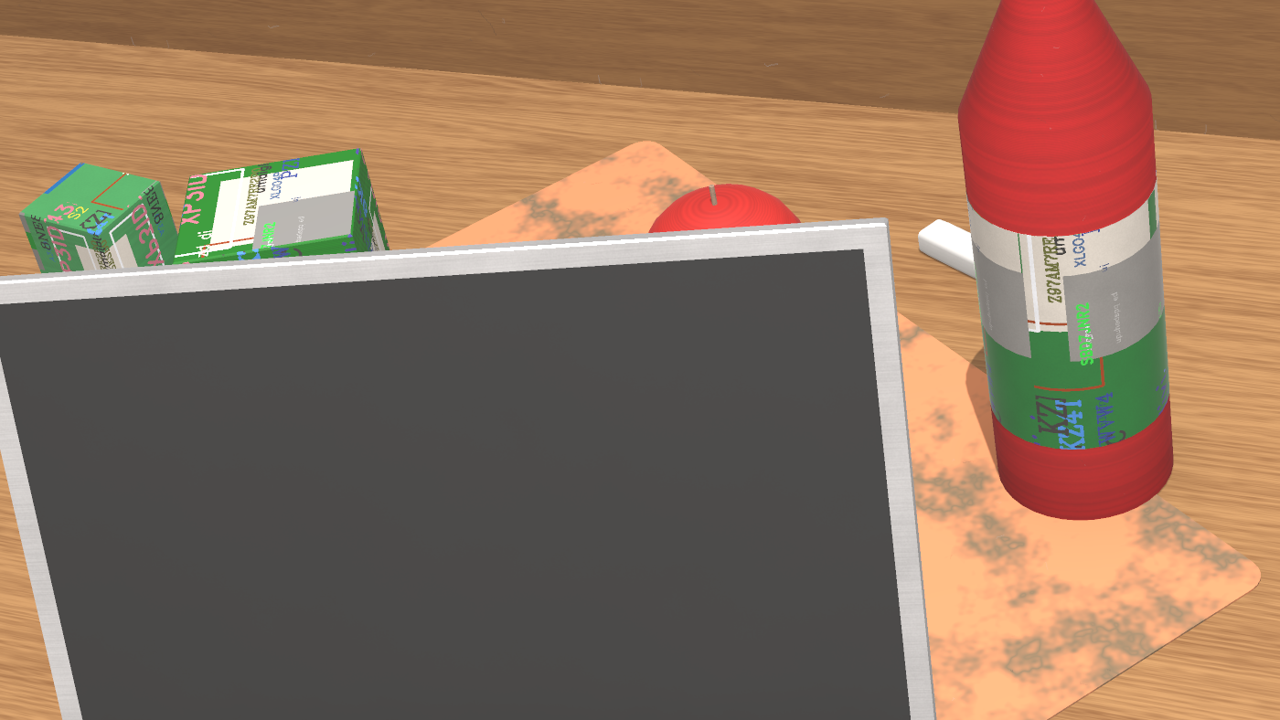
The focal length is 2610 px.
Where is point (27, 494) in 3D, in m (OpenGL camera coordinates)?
(-0.242, -0.053, -1.029)

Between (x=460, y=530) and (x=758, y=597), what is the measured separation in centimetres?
11.7

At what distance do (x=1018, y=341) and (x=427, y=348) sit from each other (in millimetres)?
250

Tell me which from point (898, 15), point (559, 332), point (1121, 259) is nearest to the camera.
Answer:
point (559, 332)

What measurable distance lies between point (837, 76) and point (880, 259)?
792mm

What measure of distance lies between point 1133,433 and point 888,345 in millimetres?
188

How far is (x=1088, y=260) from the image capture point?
1.03 metres

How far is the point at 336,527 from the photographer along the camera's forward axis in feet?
3.31

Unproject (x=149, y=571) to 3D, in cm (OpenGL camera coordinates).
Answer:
(-19.4, -8.4, -103.2)

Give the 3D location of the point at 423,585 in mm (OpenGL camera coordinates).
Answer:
(-84, -88, -1013)

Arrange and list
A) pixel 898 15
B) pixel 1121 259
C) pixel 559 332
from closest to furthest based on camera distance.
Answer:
pixel 559 332
pixel 1121 259
pixel 898 15

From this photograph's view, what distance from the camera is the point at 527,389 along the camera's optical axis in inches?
38.37

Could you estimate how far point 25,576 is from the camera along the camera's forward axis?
1.21 m

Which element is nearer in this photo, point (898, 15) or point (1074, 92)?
point (1074, 92)

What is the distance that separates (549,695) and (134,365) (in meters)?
0.21

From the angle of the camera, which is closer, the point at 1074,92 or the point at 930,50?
the point at 1074,92

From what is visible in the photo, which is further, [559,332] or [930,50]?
[930,50]

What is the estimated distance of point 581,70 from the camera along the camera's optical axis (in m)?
1.79

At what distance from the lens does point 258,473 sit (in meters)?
1.01

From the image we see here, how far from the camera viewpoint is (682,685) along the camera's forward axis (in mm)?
1010

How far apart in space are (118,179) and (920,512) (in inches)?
14.71

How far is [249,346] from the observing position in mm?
988

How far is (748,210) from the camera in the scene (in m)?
1.21
